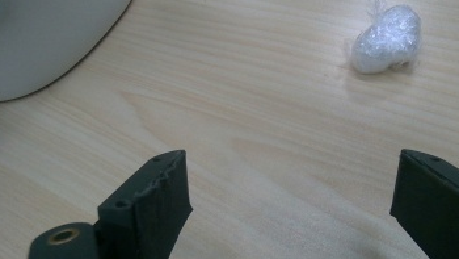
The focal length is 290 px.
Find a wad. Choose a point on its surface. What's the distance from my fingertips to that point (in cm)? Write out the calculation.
Where the fingertips would meet: pixel (287, 161), depth ≈ 11.2 cm
Wad: pixel (386, 41), depth ≈ 16.1 cm
Ahead = object depth - fingertip depth = 16.1 - 11.2 = 4.9 cm
Right of the fingertips ≈ 6.0 cm
Down from the fingertips ≈ -6.5 cm
Straight-line distance = √(ahead² + right² + down²) = √(4.9² + 6.0² + (-6.5)²) = 10.1 cm
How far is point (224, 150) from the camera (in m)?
0.15
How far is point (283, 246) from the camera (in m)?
0.13
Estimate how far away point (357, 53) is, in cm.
16.6
